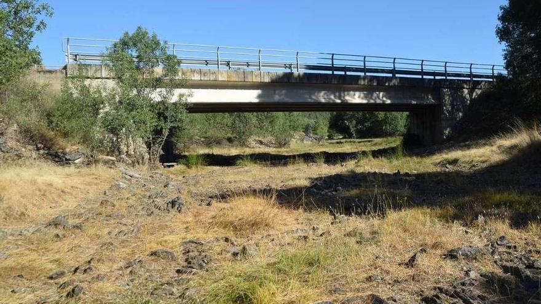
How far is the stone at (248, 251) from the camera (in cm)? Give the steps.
Edges: (240, 250), (258, 250)
True span ≈ 23.2 cm
Span in the image = 258 - 240 = 18 px
Focal length ≈ 410 px
Distance from the camera = focal length × true span / span in the image = 410 × 23.2 / 18 = 528.4 cm
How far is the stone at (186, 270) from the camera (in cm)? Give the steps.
Edges: (175, 270), (197, 271)
True span ≈ 26.7 cm
Span in the image = √((197 - 175)² + (271 - 270)²) = 22 px
Distance from the camera = focal length × true span / span in the image = 410 × 26.7 / 22 = 497.6 cm
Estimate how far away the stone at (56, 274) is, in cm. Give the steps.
Edges: (47, 278), (66, 271)
True span ≈ 24.4 cm
Span in the image = √((66 - 47)² + (278 - 271)²) = 20 px
Distance from the camera = focal length × true span / span in the image = 410 × 24.4 / 20 = 500.2 cm
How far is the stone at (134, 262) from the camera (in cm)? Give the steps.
Edges: (123, 267), (142, 259)
True span ≈ 26.4 cm
Span in the image = √((142 - 123)² + (267 - 259)²) = 21 px
Distance from the camera = focal length × true span / span in the image = 410 × 26.4 / 21 = 515.4 cm
